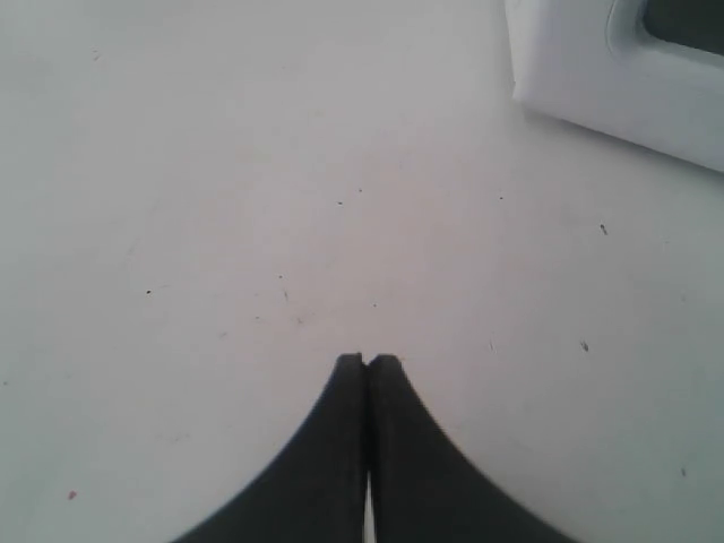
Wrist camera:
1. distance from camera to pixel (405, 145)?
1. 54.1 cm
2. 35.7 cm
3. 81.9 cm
2
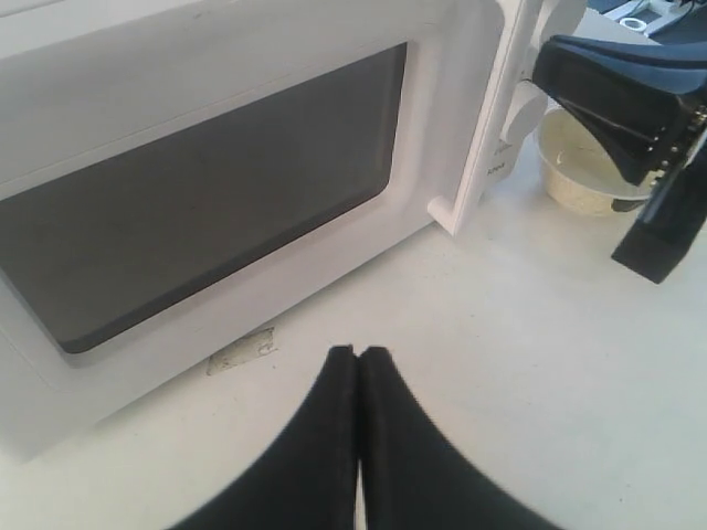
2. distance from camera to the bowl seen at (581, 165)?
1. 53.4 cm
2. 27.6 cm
1
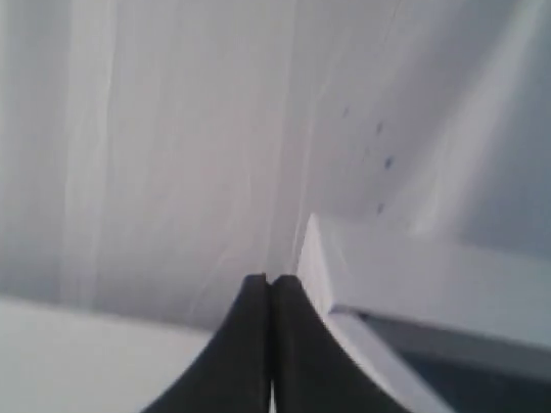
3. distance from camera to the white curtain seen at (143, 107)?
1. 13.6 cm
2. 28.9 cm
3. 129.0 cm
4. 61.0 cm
4
